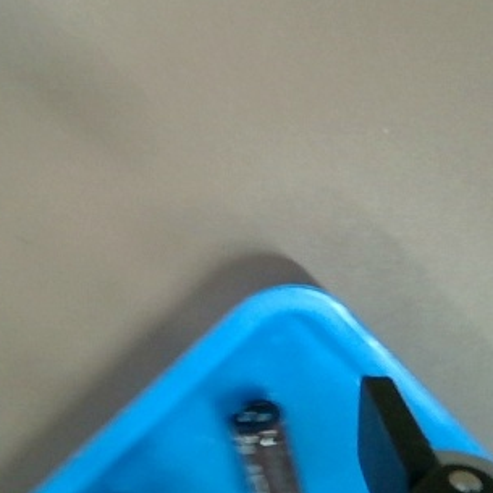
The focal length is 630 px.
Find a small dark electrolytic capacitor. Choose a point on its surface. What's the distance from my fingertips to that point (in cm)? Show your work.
Where the fingertips would meet: pixel (174, 410), depth ≈ 16.4 cm
Small dark electrolytic capacitor: pixel (261, 437), depth ≈ 32.1 cm
Forward = object depth - fingertip depth = 32.1 - 16.4 = 15.7 cm
Right of the fingertips ≈ 3.5 cm
Down from the fingertips ≈ 7.3 cm
Straight-line distance = √(forward² + right² + down²) = √(15.7² + 3.5² + 7.3²) = 17.7 cm
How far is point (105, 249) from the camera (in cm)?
32.3
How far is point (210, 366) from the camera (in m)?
0.304
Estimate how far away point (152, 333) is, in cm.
33.2
